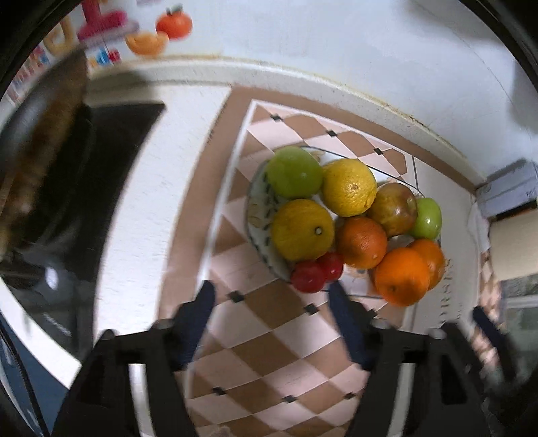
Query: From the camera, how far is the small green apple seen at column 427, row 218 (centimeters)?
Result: ~20.1 cm
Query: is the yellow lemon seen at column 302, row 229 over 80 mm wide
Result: nope
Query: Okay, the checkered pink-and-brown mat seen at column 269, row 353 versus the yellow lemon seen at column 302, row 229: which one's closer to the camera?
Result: the yellow lemon
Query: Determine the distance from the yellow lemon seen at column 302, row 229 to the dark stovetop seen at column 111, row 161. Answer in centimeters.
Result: ~27.4 cm
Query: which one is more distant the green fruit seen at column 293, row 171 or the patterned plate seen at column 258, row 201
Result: the patterned plate
